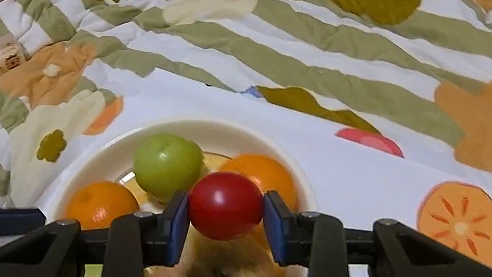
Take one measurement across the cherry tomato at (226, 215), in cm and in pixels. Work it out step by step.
True size ≈ 2.8 cm
Edges: (226, 172), (226, 240)
Apparent size = 240 - 172 = 68 px
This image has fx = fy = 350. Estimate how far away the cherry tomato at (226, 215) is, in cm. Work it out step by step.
Depth = focal length · true size / apparent size = 350 · 2.8 / 68 = 14.4 cm
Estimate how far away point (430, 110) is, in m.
0.513
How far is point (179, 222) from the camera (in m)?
0.113
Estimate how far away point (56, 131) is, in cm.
63.0
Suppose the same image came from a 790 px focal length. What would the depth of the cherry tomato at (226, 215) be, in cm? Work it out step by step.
Depth = focal length · true size / apparent size = 790 · 2.8 / 68 = 32.5 cm
